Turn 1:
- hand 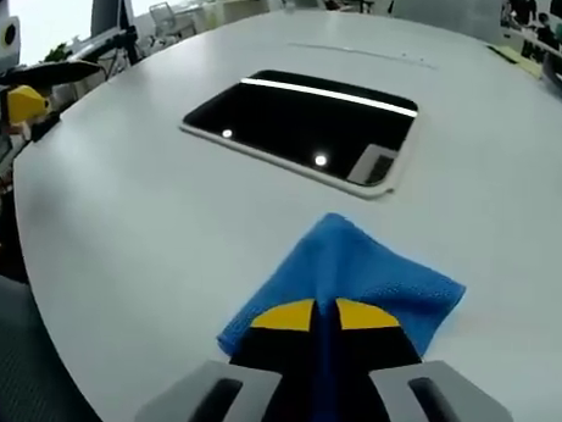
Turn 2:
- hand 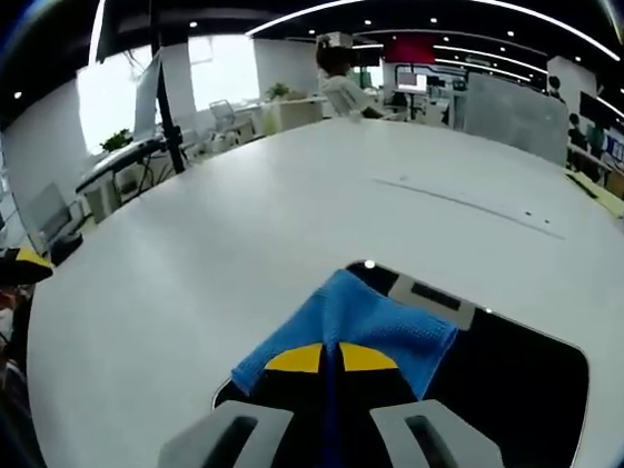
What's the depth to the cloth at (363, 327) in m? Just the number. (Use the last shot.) 0.116
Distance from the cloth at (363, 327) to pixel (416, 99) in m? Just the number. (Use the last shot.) 3.193
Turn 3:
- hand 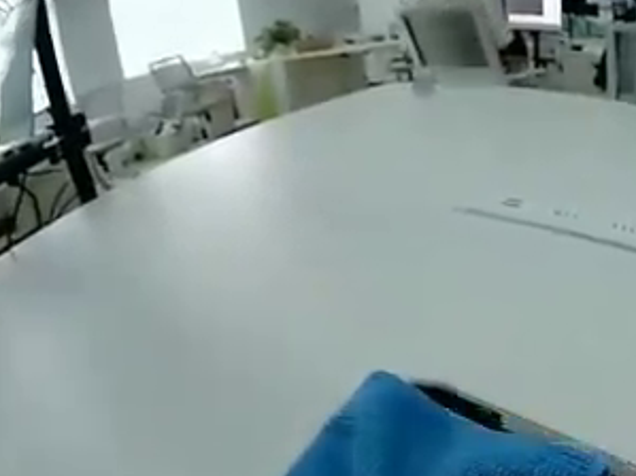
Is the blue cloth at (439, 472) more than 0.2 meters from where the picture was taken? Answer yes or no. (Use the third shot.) no
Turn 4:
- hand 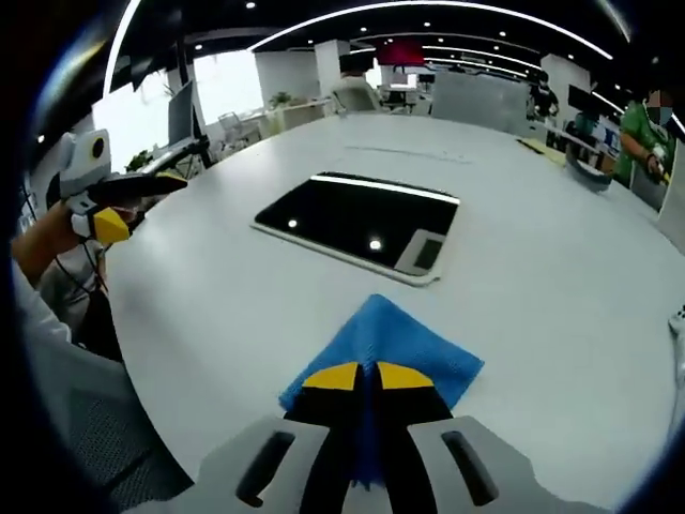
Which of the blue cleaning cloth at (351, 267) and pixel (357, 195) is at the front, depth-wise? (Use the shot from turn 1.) blue cleaning cloth at (351, 267)
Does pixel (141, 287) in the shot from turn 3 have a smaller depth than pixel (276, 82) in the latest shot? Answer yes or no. yes
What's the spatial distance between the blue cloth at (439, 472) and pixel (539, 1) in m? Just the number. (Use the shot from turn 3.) 2.934
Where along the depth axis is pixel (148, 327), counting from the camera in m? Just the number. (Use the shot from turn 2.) 0.151
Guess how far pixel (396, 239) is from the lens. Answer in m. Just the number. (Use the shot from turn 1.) 0.150
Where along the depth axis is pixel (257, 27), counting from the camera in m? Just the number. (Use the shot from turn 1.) 0.633
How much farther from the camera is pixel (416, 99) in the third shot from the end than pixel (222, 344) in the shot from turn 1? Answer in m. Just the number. 2.313
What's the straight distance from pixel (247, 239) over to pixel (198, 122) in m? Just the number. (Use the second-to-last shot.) 3.878
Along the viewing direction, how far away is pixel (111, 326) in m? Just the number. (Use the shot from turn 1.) 0.130
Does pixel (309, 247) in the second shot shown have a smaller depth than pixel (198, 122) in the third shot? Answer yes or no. yes
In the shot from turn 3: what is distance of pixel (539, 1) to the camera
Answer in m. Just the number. 2.238
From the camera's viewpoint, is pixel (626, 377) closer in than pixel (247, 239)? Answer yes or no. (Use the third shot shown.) yes
